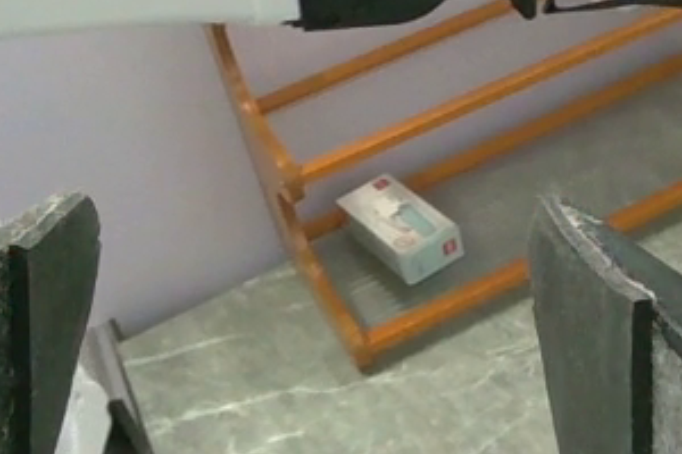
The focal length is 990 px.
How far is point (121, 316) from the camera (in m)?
0.874
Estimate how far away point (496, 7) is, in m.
0.871
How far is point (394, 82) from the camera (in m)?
0.857
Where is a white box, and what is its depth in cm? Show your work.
Location: (408, 234)
Edges: (375, 255), (423, 201)
Apparent span = √((423 - 375)² + (255 - 201)²) = 72 px
Real span ≈ 6.1 cm
Depth = focal length × real span / apparent span = 990 × 6.1 / 72 = 83.9 cm
